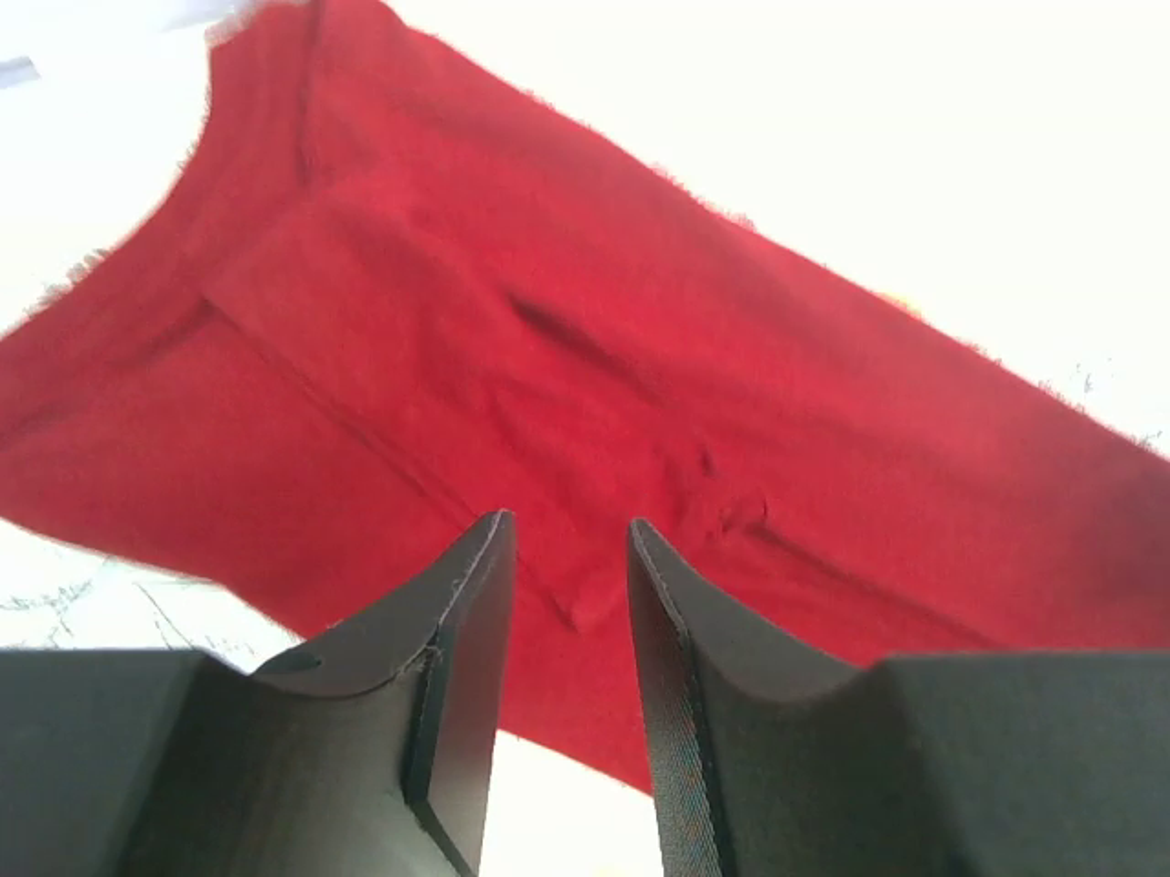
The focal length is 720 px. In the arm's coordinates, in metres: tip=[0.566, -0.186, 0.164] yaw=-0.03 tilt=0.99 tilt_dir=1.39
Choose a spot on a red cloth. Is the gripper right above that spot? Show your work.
Red cloth: pixel (412, 309)
Where the gripper would land: (490, 521)
Error right in the image ≈ -0.032 m
Error up in the image ≈ 0.081 m
Image right, in the arm's axes = (cos(yaw), sin(yaw)) = (cos(-0.03), sin(-0.03)) = (1.000, -0.030)
Image up, in the arm's axes = (-sin(yaw), cos(yaw)) = (0.030, 1.000)
Move = error right × image right + error up × image up = -0.032 × (1.000, -0.030) + 0.081 × (0.030, 1.000) = (-0.030, 0.082) m
New position = tip + move = (0.566, -0.186) + (-0.030, 0.082) = (0.536, -0.104) m
Length of the move = √((-0.030)² + 0.082²) = 0.087 m
Lined up (within 0.02 m)? 0.087 ≥ 0.02, so no
